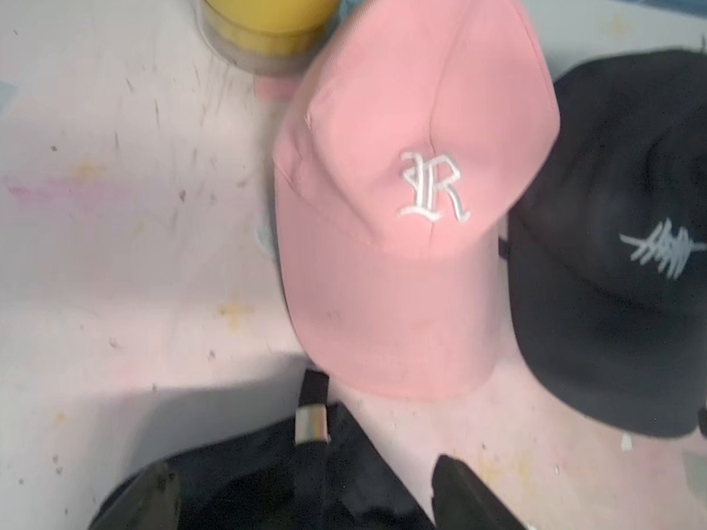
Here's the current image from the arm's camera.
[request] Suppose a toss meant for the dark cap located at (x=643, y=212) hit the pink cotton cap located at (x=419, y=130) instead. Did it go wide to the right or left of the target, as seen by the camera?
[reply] left
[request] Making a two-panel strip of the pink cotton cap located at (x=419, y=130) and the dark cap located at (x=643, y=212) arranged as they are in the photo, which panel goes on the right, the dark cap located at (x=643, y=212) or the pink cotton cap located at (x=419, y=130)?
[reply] the dark cap
